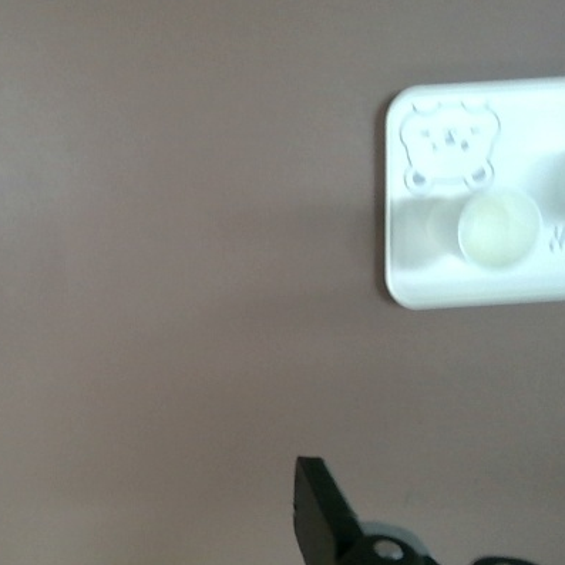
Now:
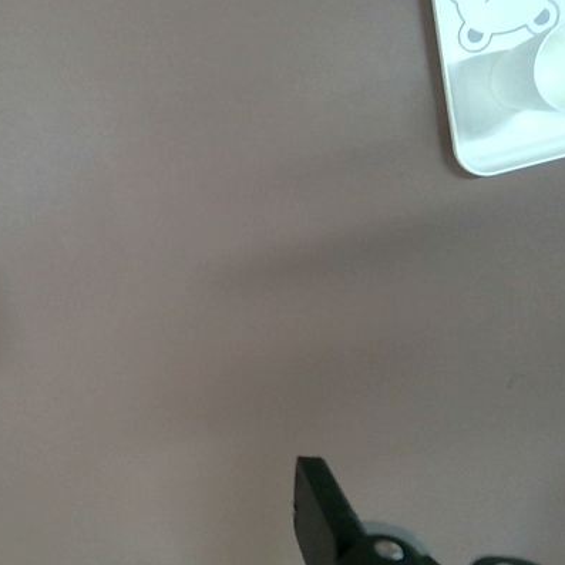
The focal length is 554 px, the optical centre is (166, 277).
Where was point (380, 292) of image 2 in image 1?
[299, 394]
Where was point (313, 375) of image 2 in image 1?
[224, 460]
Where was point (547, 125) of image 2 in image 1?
[471, 270]
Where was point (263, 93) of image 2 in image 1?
[221, 192]
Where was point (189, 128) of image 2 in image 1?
[147, 211]
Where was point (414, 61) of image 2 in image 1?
[362, 191]
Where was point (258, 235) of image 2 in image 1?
[194, 321]
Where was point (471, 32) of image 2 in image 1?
[416, 175]
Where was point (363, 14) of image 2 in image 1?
[323, 140]
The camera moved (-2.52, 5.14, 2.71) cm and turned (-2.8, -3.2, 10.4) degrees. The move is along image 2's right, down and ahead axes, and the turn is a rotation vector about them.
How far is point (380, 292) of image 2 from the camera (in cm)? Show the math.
In image 1: (299, 394)
Lens distortion: small
With the camera's turn undone = (299, 394) rotated by (2.8, 3.2, -10.4) degrees = (348, 339)
Shift in y = 339 - 292 = 47 px
Pixels from centre = 339 - 277 = 62 px
Depth = (focal length * move down - pixels from centre * move ahead) / shift = (554 * 5.14 - 62 * 2.71) / 47 = (2847.56 - 168.02) / 47 = 2679.54 / 47 = 57.0 cm
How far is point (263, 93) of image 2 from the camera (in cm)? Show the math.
In image 1: (221, 192)
Lens distortion: small
With the camera's turn undone = (221, 192) rotated by (2.8, 3.2, -10.4) degrees = (234, 152)
Shift in y = 152 - 93 = 59 px
Pixels from centre = 152 - 277 = -125 px
Depth = (focal length * move down - pixels from centre * move ahead) / shift = (554 * 5.14 - (-125) * 2.71) / 59 = (2847.56 - (-338.75)) / 59 = 3186.31 / 59 = 54.0 cm
